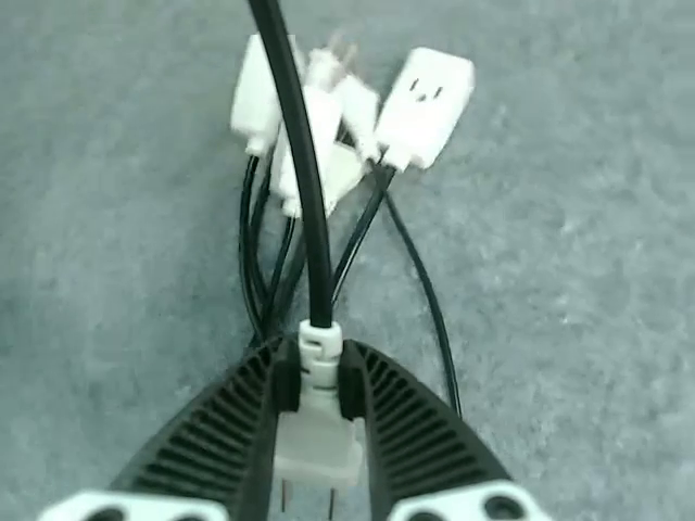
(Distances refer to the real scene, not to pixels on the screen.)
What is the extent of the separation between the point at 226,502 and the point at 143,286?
0.651 ft

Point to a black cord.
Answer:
(299, 162)

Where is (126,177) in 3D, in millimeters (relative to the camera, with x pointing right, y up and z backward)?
(-129, 46, -272)

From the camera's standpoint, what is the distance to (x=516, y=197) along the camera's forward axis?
8.44 inches

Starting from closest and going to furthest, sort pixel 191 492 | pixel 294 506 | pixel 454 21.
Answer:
pixel 191 492, pixel 294 506, pixel 454 21

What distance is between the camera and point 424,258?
0.218 metres

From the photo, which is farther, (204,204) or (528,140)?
(204,204)

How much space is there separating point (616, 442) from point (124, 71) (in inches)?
12.42

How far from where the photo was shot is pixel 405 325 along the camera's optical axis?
0.213 metres

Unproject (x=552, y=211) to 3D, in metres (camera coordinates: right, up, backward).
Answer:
(0.082, 0.021, -0.209)

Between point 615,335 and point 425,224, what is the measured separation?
8.9 centimetres

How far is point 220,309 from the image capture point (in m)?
0.238

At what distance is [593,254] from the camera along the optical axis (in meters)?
0.201

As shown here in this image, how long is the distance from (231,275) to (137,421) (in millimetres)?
82

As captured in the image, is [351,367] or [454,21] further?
[454,21]

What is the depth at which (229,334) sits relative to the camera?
0.765 feet

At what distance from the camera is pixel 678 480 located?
6.85 inches

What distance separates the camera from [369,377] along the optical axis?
109mm
